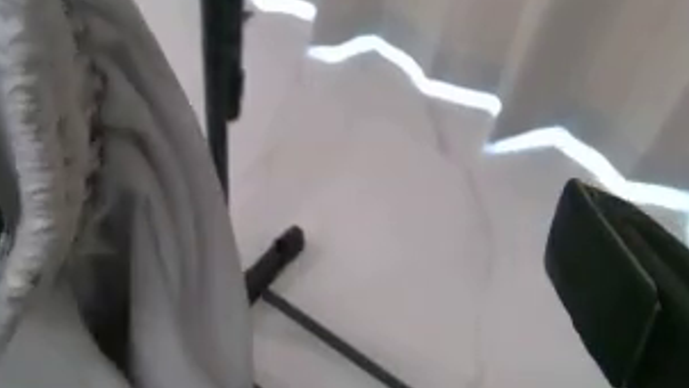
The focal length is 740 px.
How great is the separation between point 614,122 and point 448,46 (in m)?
0.330

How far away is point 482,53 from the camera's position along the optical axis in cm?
145.9

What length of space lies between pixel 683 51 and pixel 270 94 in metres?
0.700

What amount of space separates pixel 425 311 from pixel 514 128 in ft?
1.413

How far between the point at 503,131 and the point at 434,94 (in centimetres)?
15.6

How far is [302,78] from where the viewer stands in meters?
1.502

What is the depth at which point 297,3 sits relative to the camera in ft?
5.345

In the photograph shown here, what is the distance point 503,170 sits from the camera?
1.418m

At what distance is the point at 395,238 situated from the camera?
1.292 metres

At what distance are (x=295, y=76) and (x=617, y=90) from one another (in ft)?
1.904

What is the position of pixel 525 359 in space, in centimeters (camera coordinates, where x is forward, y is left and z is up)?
(118.9, -27.4, -25.6)

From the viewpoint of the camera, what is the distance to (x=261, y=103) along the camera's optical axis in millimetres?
1442

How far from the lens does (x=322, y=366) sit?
3.702 ft

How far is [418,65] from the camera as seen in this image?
1555mm

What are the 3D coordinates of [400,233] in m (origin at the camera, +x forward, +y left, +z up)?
(1.300, -0.090, -0.069)

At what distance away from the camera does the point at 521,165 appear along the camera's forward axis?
143.1 cm

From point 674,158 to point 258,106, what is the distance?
729mm

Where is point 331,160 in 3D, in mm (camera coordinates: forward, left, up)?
(1380, 29, 61)
